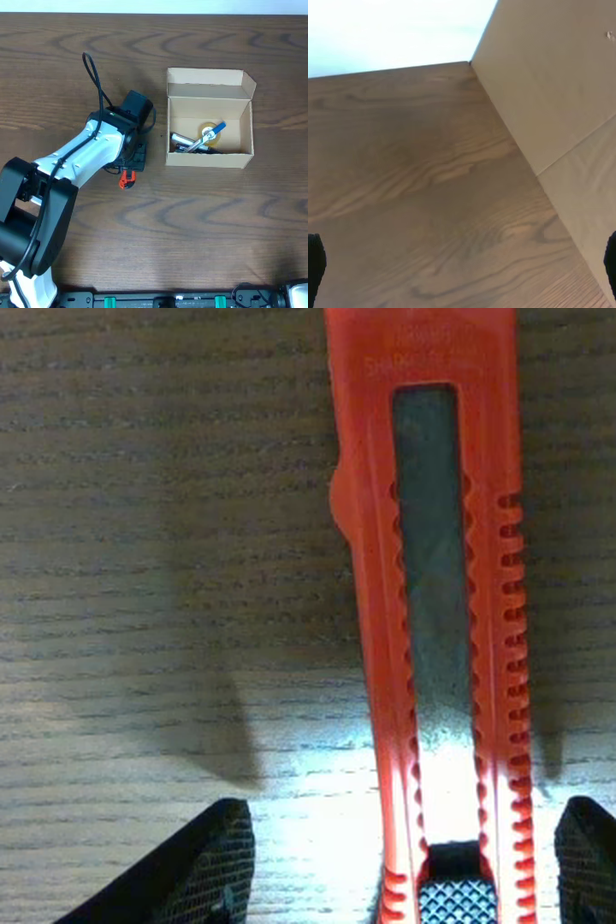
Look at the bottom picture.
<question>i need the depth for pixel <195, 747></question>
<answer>106 millimeters, roughly.</answer>
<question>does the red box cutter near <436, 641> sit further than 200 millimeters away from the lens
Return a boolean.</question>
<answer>false</answer>
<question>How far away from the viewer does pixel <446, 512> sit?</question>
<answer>About 79 millimeters.</answer>
